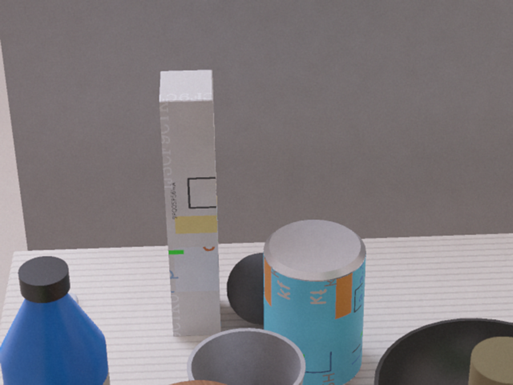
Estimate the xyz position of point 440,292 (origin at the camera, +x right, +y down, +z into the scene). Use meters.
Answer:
(0.151, 0.082, 1.080)

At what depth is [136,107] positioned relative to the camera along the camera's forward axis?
1212 mm

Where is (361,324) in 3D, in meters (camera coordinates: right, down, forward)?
(0.077, 0.097, 0.968)

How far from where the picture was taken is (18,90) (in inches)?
47.10

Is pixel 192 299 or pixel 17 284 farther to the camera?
pixel 17 284

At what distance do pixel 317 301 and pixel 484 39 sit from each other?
1.234 ft

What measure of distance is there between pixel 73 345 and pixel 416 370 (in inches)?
11.33

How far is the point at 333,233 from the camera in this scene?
960 mm

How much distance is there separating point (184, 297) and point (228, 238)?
28.4cm

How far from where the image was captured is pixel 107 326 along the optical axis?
104.8 centimetres

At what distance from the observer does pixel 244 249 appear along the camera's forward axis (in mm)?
1135

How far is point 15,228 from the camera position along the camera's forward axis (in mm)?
2314

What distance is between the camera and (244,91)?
3.963 ft

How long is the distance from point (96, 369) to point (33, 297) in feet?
0.207

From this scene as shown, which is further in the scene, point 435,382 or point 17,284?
point 17,284

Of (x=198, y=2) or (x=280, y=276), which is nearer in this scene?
(x=280, y=276)

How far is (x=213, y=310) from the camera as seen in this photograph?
1.023m
